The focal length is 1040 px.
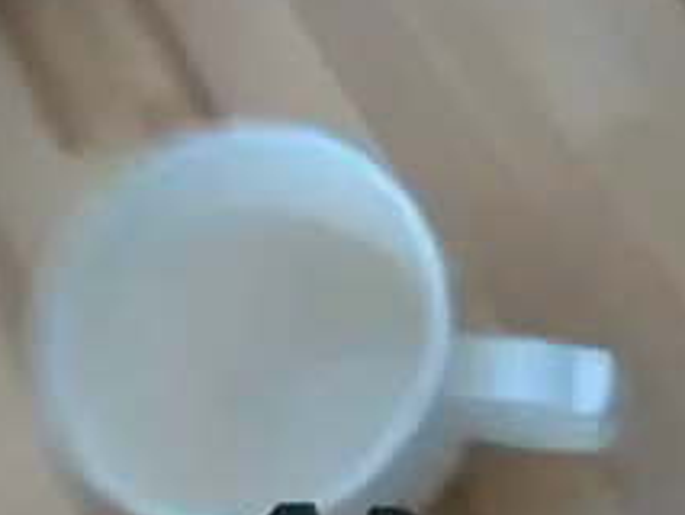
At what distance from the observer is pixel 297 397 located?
0.207 meters

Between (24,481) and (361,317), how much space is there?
14.9 cm

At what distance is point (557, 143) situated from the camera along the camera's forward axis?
30.5 centimetres

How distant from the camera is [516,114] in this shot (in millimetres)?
311

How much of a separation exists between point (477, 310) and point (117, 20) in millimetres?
158

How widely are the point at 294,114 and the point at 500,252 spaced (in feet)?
0.256

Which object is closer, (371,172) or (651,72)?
(371,172)

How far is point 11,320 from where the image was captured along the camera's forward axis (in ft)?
1.062

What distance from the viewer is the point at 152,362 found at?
0.710 feet

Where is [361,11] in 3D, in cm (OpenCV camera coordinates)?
(0.5, -7.5, 33.4)

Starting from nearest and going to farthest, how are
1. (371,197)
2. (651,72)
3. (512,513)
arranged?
(371,197), (512,513), (651,72)

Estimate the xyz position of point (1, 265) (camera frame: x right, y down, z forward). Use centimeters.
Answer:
(-11.1, 0.3, 33.1)

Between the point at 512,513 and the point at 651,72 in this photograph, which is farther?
the point at 651,72

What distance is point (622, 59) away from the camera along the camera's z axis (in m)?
0.310

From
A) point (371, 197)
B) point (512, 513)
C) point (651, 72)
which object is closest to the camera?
point (371, 197)

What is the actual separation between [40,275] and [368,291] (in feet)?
0.507

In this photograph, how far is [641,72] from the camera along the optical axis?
308 mm

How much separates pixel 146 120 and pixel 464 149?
0.336ft

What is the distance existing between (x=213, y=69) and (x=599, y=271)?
0.448 ft

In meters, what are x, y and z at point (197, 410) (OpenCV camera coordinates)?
(-0.030, 0.031, 0.211)

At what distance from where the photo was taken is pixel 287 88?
33.1 centimetres

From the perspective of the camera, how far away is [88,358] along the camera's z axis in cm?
21.7
